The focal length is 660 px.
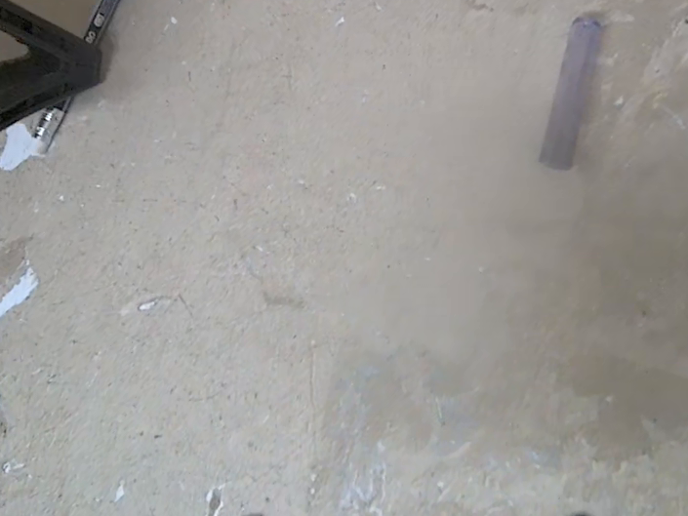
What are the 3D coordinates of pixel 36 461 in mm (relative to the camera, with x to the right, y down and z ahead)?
(-111, 68, 264)

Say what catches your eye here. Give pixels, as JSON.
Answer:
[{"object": "smoky see-through tube cap", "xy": [573, 92]}]

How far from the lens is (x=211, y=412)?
0.24 m

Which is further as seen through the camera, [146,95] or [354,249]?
[146,95]

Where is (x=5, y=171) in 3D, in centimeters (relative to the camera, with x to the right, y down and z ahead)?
(-14.5, -3.7, 30.0)

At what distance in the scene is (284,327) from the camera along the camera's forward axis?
23.2cm

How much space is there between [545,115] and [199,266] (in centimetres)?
13.4

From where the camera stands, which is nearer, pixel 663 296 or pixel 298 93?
pixel 663 296

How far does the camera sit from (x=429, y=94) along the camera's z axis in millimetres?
225

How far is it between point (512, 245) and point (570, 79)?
0.180ft

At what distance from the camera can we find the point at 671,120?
190 mm

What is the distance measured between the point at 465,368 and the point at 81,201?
171mm

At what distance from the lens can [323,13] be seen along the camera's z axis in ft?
0.82

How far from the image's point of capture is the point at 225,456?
232mm

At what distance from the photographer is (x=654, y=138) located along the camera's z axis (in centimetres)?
19.2

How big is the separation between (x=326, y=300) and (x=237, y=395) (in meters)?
0.04

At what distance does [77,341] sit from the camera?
0.27 metres

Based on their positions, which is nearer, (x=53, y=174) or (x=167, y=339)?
(x=167, y=339)
